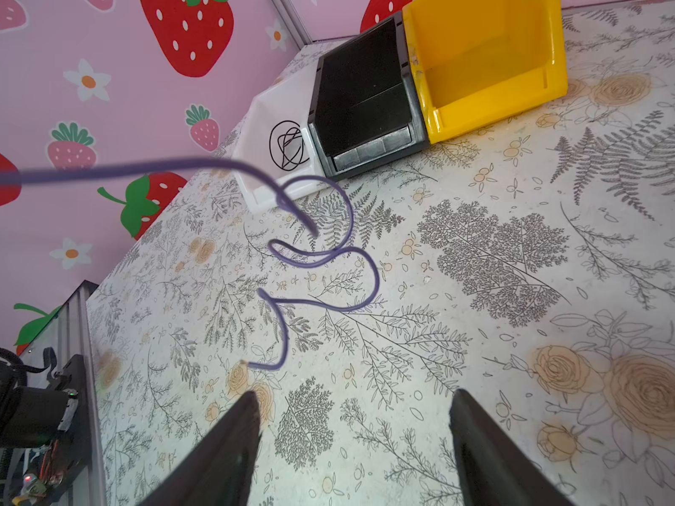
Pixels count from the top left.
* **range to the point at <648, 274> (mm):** 170
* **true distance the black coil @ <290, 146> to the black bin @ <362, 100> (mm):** 135
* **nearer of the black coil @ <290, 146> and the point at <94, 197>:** black coil @ <290, 146>
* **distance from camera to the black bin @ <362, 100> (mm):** 427
